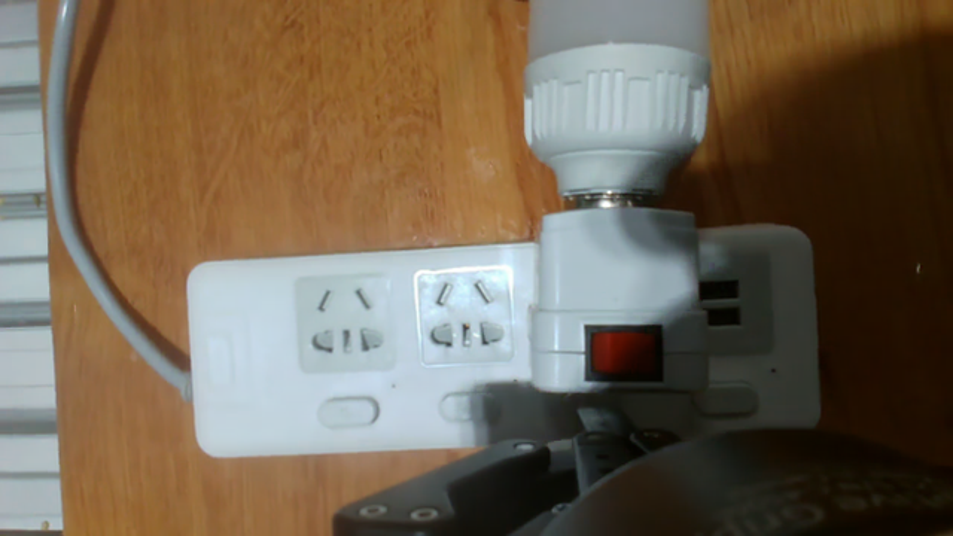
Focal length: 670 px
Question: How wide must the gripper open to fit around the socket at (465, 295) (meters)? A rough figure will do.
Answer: 0.03 m, roughly.

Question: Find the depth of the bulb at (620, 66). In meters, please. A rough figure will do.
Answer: Roughly 0.16 m.

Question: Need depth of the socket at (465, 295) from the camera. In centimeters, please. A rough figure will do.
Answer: Looks like 23 cm.

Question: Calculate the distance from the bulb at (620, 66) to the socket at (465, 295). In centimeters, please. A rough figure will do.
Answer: Best guess: 10 cm.

